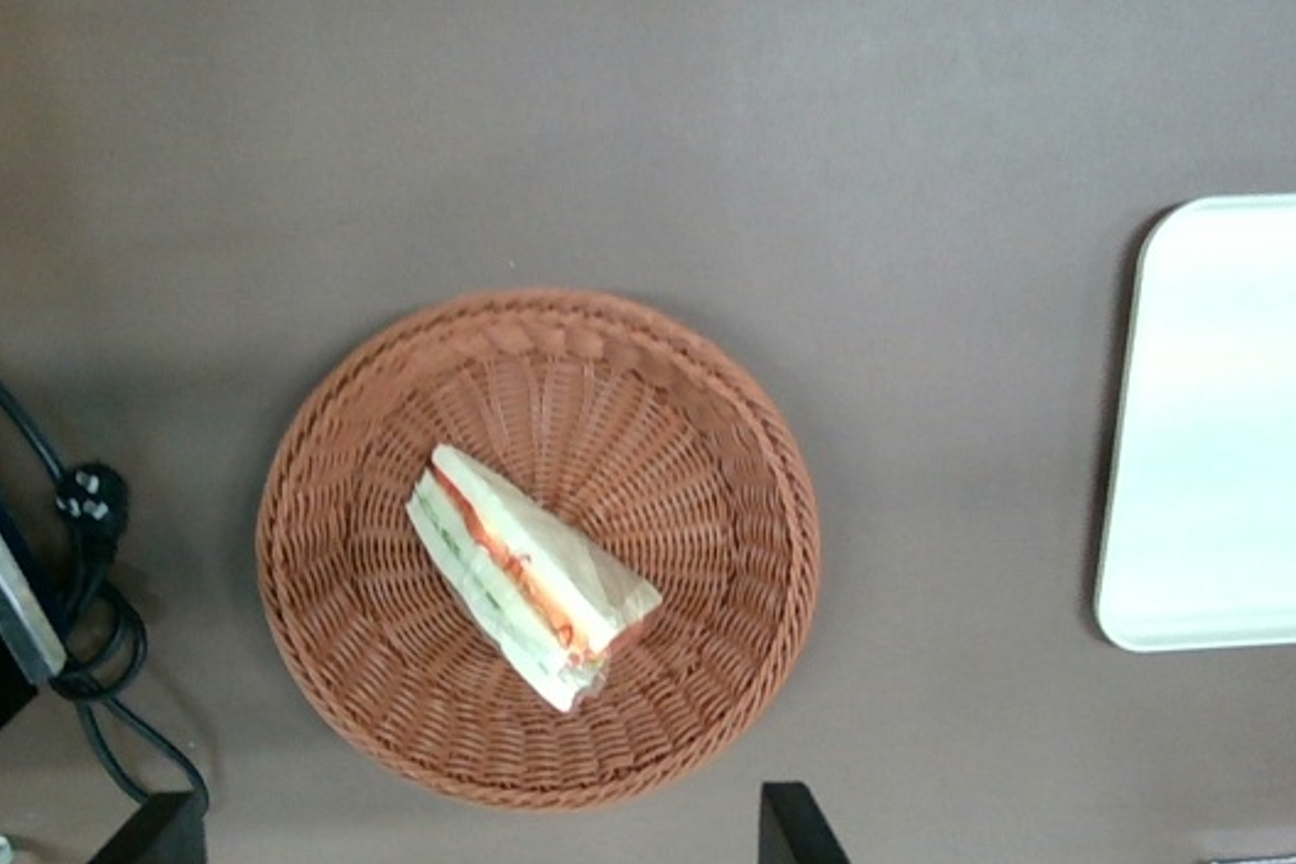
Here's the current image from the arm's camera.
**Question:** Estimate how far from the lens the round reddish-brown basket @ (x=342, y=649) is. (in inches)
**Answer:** About 20.9 inches.

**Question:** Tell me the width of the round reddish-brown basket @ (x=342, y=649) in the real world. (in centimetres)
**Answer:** About 29.0 centimetres.

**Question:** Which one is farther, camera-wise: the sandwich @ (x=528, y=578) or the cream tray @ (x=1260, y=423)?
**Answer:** The cream tray.

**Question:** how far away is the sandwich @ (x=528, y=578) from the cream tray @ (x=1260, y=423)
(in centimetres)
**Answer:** About 42.8 centimetres.

